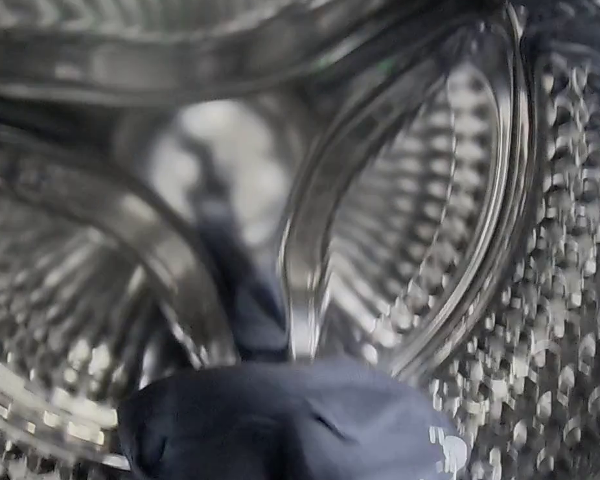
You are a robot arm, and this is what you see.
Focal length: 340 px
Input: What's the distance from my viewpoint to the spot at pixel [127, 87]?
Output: 167 mm
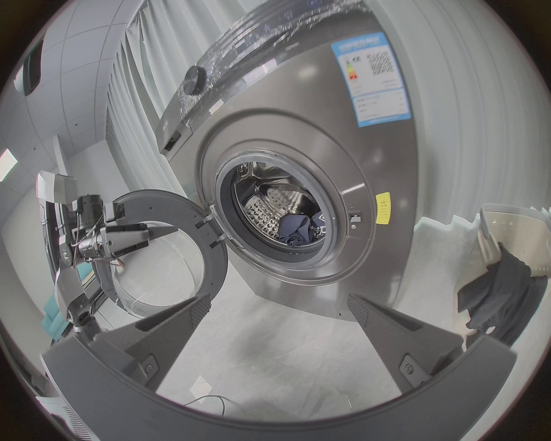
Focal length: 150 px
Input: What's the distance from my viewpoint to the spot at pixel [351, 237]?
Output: 262 mm
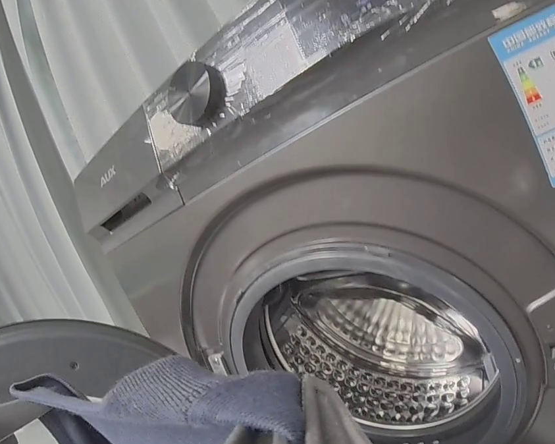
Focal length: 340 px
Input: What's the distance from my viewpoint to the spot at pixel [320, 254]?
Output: 302 mm
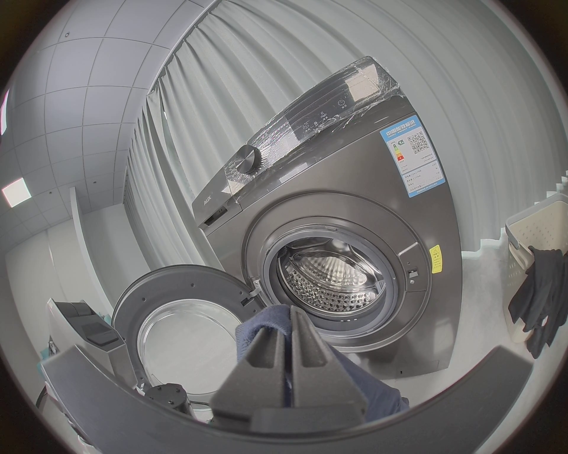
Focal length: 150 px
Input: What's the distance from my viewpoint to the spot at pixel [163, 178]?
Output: 1249 mm
